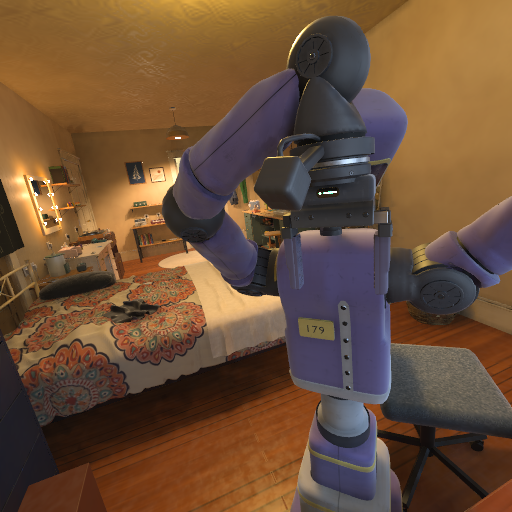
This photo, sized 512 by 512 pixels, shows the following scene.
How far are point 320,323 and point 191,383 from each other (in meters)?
1.762

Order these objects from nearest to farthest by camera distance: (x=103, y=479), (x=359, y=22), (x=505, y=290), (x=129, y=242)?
1. (x=103, y=479)
2. (x=505, y=290)
3. (x=359, y=22)
4. (x=129, y=242)

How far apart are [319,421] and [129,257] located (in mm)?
6104

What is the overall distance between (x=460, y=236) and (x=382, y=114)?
20.8 centimetres

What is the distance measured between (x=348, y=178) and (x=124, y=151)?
634.5cm

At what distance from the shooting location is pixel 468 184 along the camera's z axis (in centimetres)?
213.0

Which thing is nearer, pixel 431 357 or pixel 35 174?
pixel 431 357

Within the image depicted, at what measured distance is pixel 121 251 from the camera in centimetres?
591.2

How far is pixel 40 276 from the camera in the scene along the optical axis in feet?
9.110

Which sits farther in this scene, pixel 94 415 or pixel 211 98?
pixel 211 98

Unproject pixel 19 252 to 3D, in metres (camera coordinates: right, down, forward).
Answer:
(-2.150, -0.032, 2.476)

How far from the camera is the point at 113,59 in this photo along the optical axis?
264.5 cm

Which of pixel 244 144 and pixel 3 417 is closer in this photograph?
pixel 244 144

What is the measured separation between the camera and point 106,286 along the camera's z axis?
238.1 centimetres

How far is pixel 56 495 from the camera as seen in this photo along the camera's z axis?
3.125ft

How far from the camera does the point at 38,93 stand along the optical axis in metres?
3.212

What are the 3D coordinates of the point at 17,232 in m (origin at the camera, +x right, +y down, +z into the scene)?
(-2.121, -0.209, 2.421)

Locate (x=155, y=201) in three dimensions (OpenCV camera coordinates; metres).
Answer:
(-2.192, -1.189, 5.939)

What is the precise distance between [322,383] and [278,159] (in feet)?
1.664

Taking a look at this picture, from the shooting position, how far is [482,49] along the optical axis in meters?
1.876

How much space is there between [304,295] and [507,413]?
984 millimetres

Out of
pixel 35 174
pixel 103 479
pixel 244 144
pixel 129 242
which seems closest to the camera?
pixel 244 144

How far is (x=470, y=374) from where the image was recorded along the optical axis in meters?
1.087
